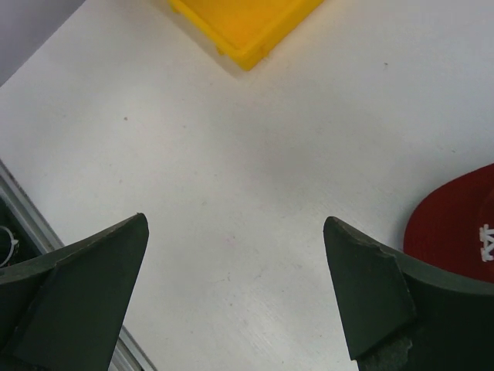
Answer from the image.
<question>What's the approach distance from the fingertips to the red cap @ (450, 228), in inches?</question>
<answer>about 3.2 inches</answer>
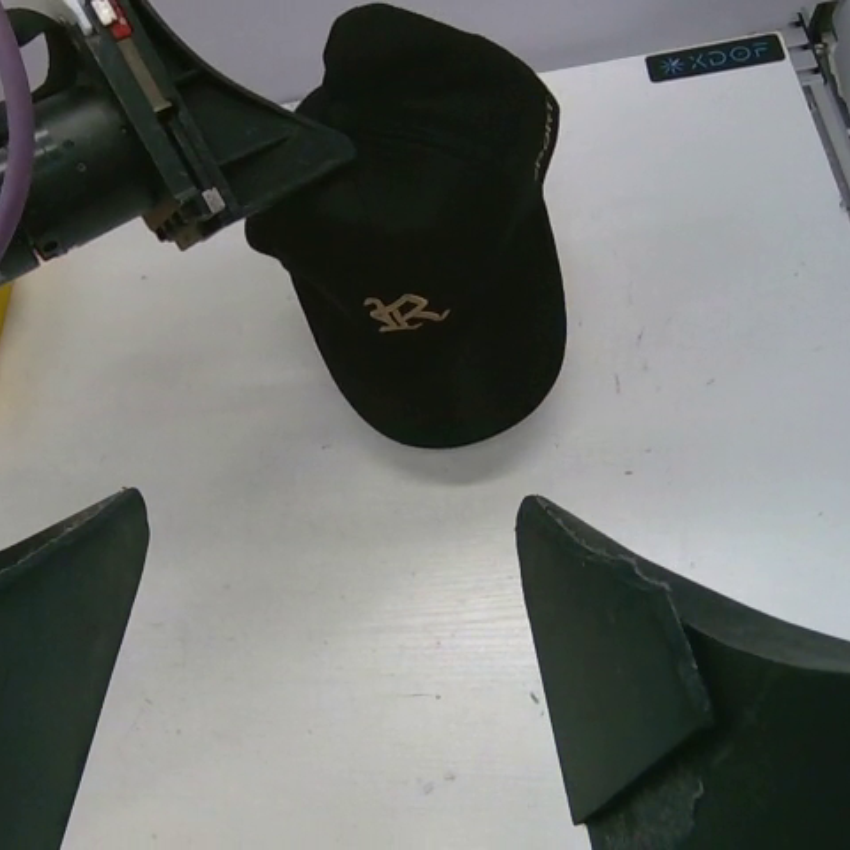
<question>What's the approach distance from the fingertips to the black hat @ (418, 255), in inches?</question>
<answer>about 8.4 inches</answer>
